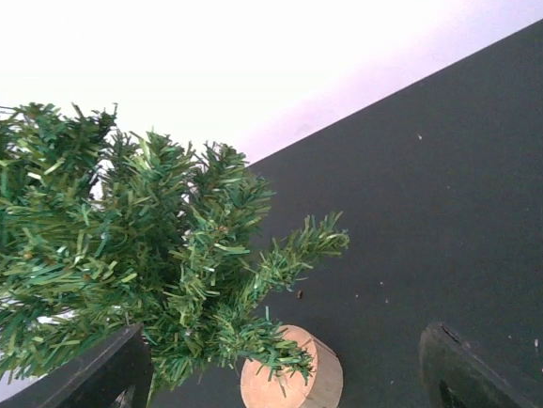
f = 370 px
Prompt: In terms of depth, which comes first from the camera: the spot at (217, 48) or the spot at (173, 313)?
(A) the spot at (217, 48)
(B) the spot at (173, 313)
Response: (B) the spot at (173, 313)

Prompt: How far away does the spot at (219, 165) sit from the point where this was shot?
(A) 275 mm
(B) 579 mm
Response: (A) 275 mm

Prompt: From this vantage point, how far off is the spot at (457, 269)?
(A) 588 mm
(B) 363 mm
Response: (B) 363 mm

Prompt: Answer this for the image: the spot at (152, 227) closer to the camera than the spot at (261, 14)?
(A) No
(B) Yes
Response: (B) Yes

